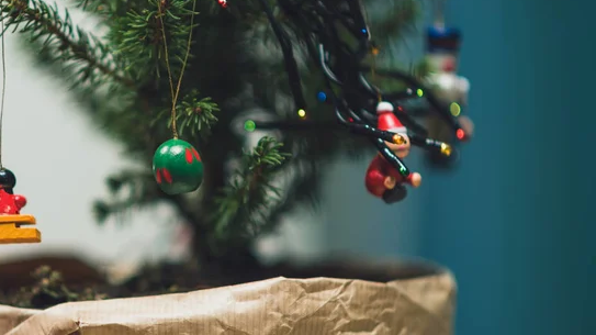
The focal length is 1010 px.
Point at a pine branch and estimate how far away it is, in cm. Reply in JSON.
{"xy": [30, 17], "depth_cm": 47.5}
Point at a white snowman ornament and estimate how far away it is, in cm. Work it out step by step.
Pixel: (447, 81)
Opposite edges: (441, 25), (452, 142)
Span in pixels = sqrt((452 - 441)^2 + (142 - 25)^2) = 118 px
True span ≈ 6.9 cm
Distance from the camera = focal length * true span / span in pixels = 1010 * 6.9 / 118 = 59.1 cm
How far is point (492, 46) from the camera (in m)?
0.80
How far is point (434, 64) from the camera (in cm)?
60.7
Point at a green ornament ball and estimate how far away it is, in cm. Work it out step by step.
Pixel: (177, 167)
Opposite edges: (168, 141), (187, 192)
Span in pixels = sqrt((187 - 168)^2 + (192 - 141)^2) = 54 px
True span ≈ 2.5 cm
Distance from the camera = focal length * true span / span in pixels = 1010 * 2.5 / 54 = 46.8 cm
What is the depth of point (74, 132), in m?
0.88
